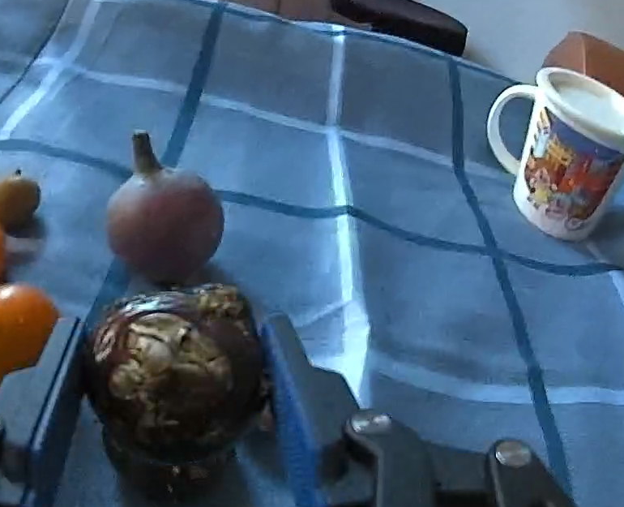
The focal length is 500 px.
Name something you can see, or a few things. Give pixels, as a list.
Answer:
- dark brown water chestnut (177, 366)

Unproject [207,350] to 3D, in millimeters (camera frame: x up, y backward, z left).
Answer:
(-21, -101, 21)

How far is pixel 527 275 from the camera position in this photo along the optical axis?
287 millimetres

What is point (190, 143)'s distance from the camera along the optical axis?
0.967 ft

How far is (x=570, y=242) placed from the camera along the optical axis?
1.088 feet

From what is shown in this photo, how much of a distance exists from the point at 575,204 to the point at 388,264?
0.16 metres

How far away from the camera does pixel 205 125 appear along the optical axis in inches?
12.30

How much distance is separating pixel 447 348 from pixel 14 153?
0.822 ft

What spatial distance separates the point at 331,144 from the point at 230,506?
0.25 m

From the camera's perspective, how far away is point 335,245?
0.25 metres

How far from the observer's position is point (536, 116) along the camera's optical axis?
313 millimetres

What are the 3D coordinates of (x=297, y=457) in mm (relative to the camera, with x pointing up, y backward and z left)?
(-36, -84, 1)

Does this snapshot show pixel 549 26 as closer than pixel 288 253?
No

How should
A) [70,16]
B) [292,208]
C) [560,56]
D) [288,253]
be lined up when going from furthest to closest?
[560,56], [70,16], [292,208], [288,253]

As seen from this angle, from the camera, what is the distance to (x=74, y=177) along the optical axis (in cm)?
23.8

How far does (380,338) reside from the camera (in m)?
0.20

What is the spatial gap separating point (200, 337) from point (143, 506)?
71 mm

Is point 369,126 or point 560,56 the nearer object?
point 369,126
